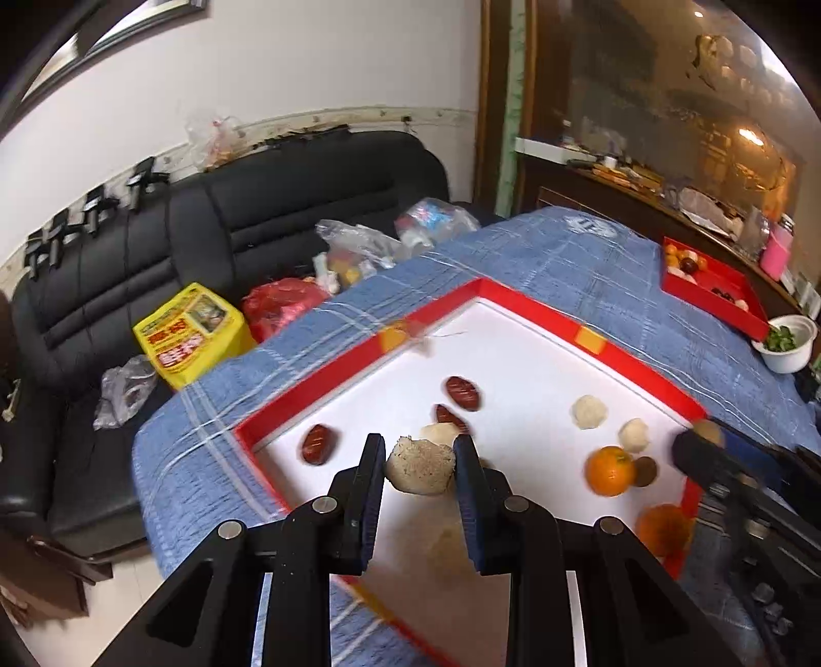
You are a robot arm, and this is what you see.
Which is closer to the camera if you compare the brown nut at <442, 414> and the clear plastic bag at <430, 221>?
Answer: For the brown nut at <442, 414> versus the clear plastic bag at <430, 221>, closer to the camera is the brown nut.
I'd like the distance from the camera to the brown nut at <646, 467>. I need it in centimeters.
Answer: The brown nut at <646, 467> lies at roughly 15.9 centimeters from the camera.
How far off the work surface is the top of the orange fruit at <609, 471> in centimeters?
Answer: Measured up from the work surface, the highest point of the orange fruit at <609, 471> is at 3.0 centimeters.
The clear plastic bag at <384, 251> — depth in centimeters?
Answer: The clear plastic bag at <384, 251> lies at roughly 80.9 centimeters from the camera.
